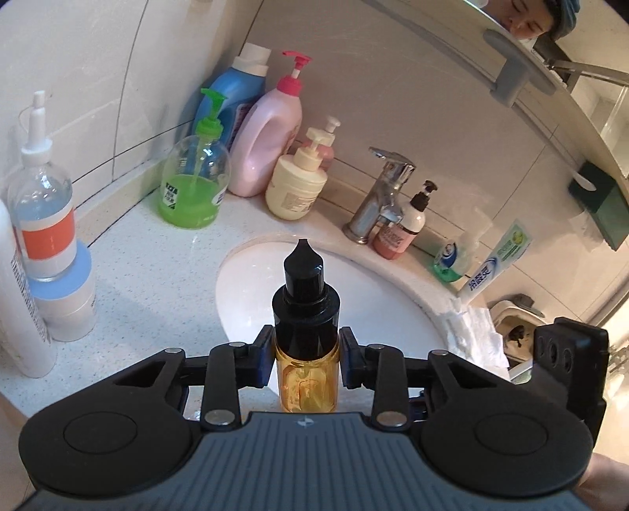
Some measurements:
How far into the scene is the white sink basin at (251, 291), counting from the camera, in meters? Approx. 0.363 meters.
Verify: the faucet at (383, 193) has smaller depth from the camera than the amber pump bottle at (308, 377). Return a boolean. False
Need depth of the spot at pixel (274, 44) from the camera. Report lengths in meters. Approx. 0.398 meters.
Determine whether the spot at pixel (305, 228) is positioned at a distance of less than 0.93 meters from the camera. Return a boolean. True
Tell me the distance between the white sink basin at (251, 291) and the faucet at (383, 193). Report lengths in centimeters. Approx. 23.5 centimeters.
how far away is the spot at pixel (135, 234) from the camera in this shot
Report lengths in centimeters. Approx. 29.8 centimeters.
